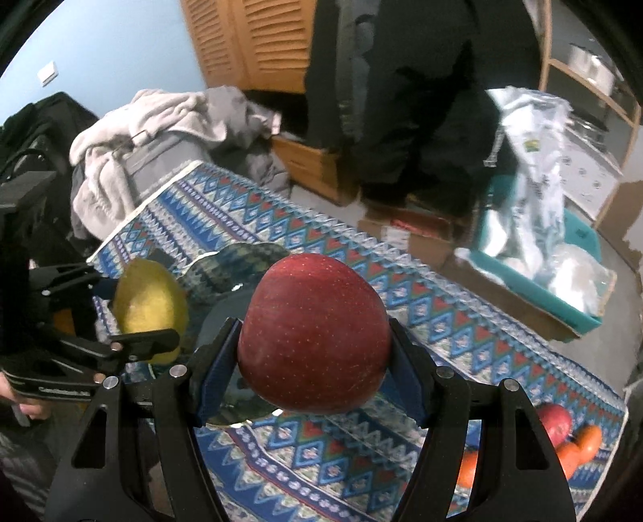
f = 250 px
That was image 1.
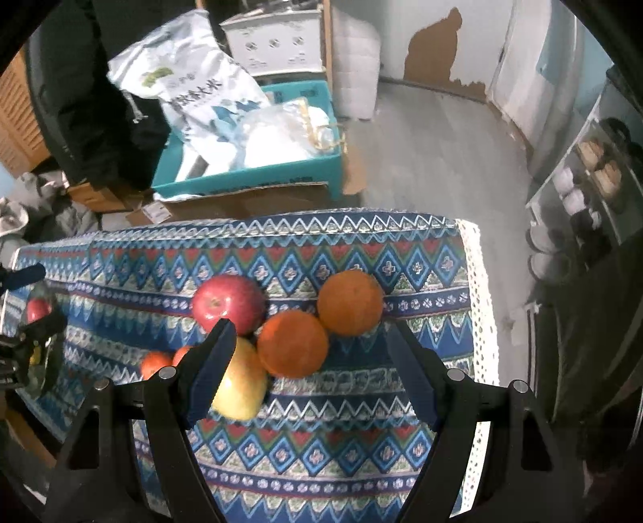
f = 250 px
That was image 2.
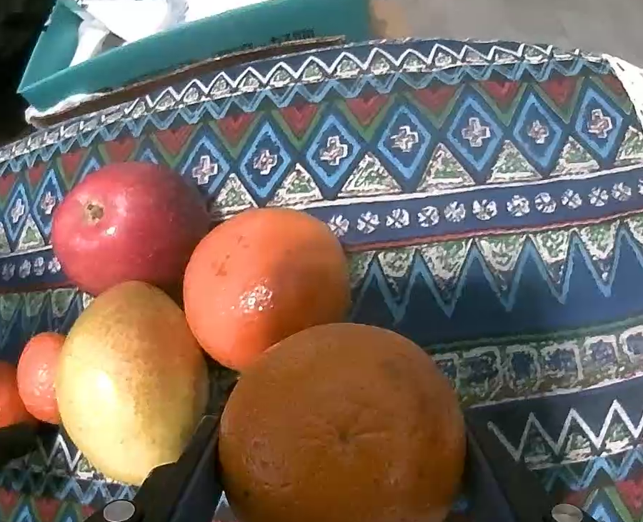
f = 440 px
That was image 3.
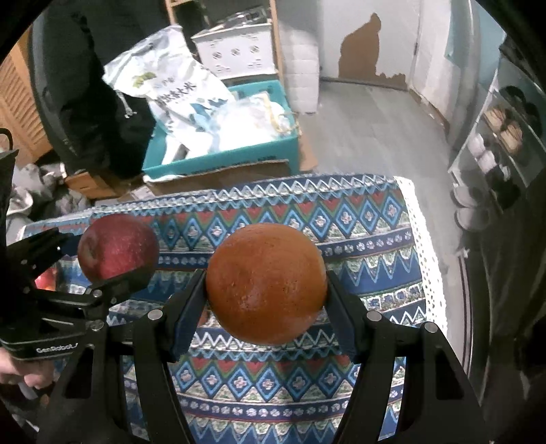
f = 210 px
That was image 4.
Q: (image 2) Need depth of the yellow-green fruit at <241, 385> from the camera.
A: 184 mm
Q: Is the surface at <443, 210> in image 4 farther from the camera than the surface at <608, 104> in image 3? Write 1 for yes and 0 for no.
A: 1
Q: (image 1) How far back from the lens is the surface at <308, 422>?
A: 214 mm
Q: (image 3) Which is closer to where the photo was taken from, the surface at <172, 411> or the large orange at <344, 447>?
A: the large orange at <344, 447>
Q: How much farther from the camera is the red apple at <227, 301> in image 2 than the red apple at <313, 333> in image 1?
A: 142 mm
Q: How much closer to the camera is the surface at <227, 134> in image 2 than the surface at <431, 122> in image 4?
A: 515 mm
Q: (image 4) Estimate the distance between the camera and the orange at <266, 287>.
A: 85 mm
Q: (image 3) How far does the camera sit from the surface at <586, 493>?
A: 135 mm
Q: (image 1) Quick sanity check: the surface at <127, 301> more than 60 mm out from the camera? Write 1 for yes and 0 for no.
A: 1
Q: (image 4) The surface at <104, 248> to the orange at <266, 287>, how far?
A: 122 mm
